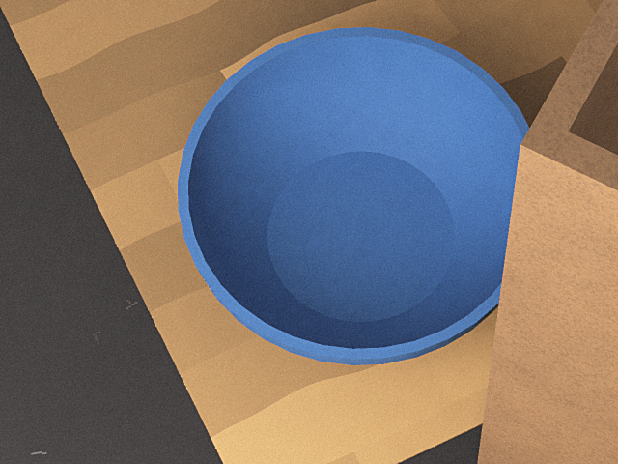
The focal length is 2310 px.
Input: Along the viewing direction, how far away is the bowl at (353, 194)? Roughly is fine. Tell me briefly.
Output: 682 mm or so.
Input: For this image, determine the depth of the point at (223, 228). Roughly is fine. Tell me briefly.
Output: Close to 667 mm.
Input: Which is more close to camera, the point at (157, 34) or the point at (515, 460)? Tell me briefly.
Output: The nearer one is the point at (515, 460).
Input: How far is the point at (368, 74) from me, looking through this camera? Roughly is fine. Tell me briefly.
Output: I'd estimate 679 mm.
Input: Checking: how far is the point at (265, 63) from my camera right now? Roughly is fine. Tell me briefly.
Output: 664 mm, roughly.
